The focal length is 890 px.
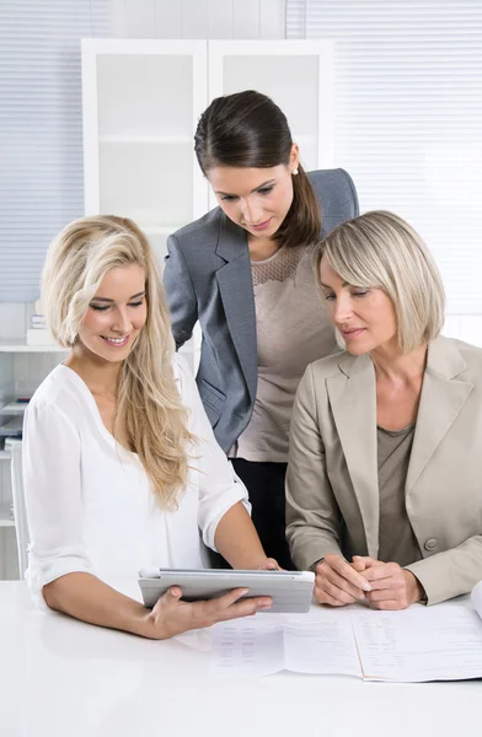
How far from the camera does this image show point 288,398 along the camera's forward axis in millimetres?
2078

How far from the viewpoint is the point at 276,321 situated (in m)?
2.03

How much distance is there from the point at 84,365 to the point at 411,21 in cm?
285

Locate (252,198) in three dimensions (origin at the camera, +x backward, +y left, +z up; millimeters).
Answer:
(-1772, -23, 339)

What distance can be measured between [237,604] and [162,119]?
106 inches

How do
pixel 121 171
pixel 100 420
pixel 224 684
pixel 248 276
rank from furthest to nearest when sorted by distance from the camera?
pixel 121 171
pixel 248 276
pixel 100 420
pixel 224 684

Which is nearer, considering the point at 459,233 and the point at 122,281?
the point at 122,281

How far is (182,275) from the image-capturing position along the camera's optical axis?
6.77ft

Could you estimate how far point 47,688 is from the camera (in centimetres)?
122

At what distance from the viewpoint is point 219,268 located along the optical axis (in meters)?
2.02

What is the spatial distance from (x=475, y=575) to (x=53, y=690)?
2.48ft

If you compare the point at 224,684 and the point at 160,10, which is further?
the point at 160,10

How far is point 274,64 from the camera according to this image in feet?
11.6

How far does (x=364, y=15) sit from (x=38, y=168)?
5.20ft

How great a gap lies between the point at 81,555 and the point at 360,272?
73 cm

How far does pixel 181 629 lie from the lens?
4.41 ft

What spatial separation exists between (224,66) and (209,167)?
193 centimetres

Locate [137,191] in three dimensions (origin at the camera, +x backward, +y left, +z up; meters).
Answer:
(-3.61, 0.42, 0.72)

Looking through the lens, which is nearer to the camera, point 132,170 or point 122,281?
point 122,281

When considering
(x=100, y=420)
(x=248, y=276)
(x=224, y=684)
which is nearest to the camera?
(x=224, y=684)

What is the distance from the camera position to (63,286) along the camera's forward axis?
1.60 m

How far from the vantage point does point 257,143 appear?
5.70 feet

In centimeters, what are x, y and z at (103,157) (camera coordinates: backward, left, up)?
(-360, 55, 85)
